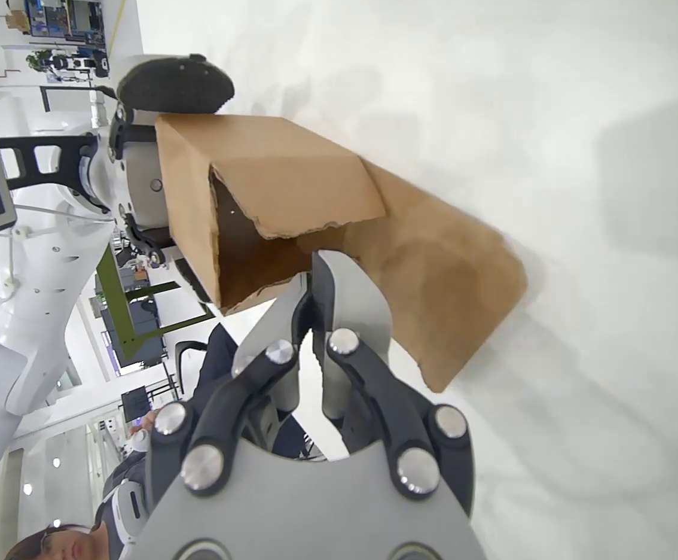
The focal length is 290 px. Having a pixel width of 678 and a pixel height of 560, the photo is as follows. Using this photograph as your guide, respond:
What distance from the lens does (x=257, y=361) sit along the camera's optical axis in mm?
79

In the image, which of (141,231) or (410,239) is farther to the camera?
(141,231)

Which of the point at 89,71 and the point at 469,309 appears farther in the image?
the point at 89,71

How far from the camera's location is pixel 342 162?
13.5 centimetres

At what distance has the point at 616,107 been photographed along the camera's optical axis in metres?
0.069

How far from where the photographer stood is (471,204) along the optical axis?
0.354 feet

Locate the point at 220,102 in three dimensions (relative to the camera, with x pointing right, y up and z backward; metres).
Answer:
(-0.069, 0.104, -0.154)

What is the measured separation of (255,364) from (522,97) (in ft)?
0.371

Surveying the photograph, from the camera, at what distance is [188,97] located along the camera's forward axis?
0.138 meters

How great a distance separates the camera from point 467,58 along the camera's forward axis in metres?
0.092

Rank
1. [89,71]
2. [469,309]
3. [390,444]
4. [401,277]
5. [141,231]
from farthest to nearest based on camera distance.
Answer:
1. [89,71]
2. [141,231]
3. [401,277]
4. [469,309]
5. [390,444]

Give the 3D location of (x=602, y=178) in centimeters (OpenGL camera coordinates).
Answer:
(7.3, 2.8, -7.7)

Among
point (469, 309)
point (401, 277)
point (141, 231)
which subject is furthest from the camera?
point (141, 231)

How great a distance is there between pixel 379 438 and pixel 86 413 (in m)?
7.403

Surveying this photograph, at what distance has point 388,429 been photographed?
0.210 feet

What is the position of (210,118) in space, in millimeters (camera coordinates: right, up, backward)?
(-71, 89, -145)

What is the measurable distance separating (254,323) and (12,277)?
25.2 cm

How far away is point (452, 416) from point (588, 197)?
73 millimetres

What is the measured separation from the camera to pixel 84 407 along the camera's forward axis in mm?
4945

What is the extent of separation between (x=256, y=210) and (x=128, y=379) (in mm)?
6954

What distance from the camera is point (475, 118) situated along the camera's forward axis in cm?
9.7

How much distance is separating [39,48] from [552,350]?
21.864 ft

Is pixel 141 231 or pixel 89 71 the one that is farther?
pixel 89 71
